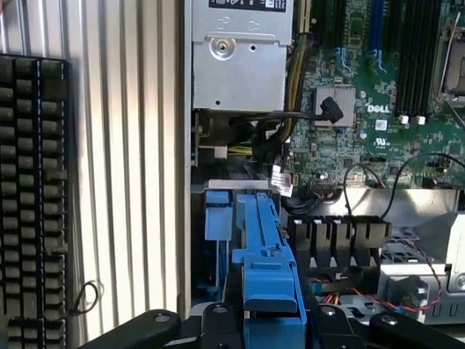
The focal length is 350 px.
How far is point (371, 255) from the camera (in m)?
0.35
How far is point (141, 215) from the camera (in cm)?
42.2
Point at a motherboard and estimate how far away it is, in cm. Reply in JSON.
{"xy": [417, 55], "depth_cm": 38.6}
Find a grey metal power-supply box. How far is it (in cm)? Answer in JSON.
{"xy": [243, 11], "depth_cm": 22.4}
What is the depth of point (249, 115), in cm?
30.5
